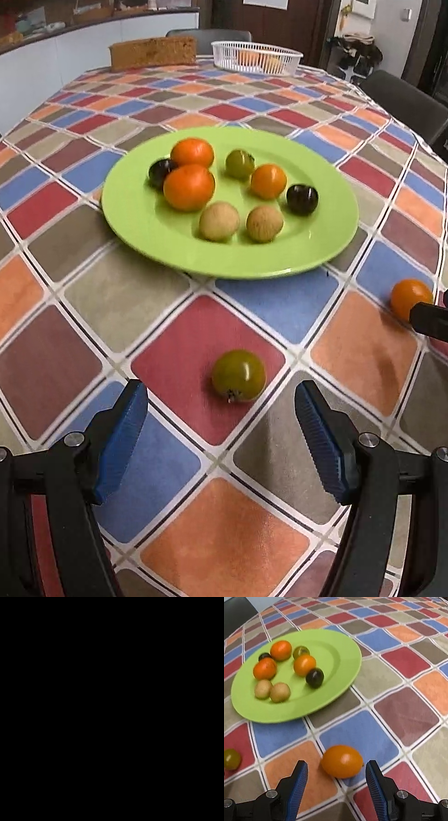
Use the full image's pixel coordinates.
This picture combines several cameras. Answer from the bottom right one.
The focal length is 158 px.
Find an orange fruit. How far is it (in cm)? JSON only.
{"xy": [342, 761], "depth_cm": 13.5}
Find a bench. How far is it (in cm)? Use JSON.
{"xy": [436, 688], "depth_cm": 19.6}
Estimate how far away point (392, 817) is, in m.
0.06
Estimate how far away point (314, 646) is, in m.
0.26
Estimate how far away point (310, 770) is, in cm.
15.9
